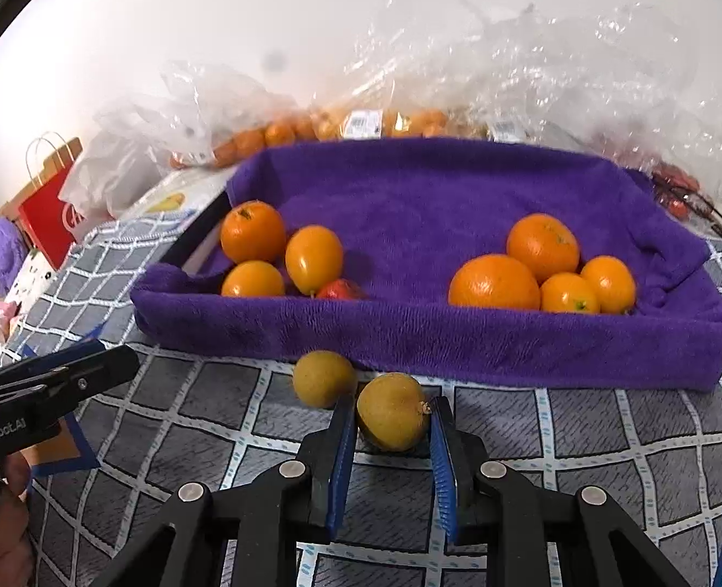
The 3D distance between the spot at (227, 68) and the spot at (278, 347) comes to 0.363 m.
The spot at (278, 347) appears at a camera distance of 0.147 m.
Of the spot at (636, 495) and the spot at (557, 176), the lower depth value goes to the spot at (636, 495).
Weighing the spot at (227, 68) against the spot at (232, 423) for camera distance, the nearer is the spot at (232, 423).
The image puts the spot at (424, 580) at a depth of 0.079 m.
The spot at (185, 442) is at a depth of 0.127 m.
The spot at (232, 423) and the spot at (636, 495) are 0.176 m apart.
